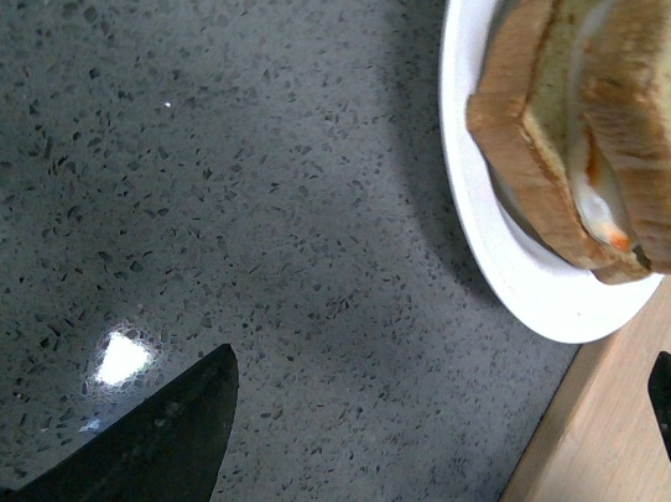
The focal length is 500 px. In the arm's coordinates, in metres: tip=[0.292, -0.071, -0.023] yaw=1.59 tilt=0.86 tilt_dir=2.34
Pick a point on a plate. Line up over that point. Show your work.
Plate: pixel (560, 301)
Where the gripper would land: (279, 335)
Error right in the picture ≈ 0.113 m
Error up in the picture ≈ 0.013 m
Picture right, in the arm's axes = (cos(yaw), sin(yaw)) = (cos(1.59), sin(1.59)) = (-0.019, 1.000)
Picture up, in the arm's axes = (-sin(yaw), cos(yaw)) = (-1.000, -0.019)
Move = error right × picture right + error up × picture up = 0.113 × (-0.019, 1.000) + 0.013 × (-1.000, -0.019) = (-0.015, 0.113) m
Target = tip + move = (0.292, -0.071) + (-0.015, 0.113) = (0.277, 0.042) m
Length of the move = √((-0.015)² + 0.113²) = 0.114 m
Lined up before the move (within 0.02 m)? 0.114 ≥ 0.02, so no
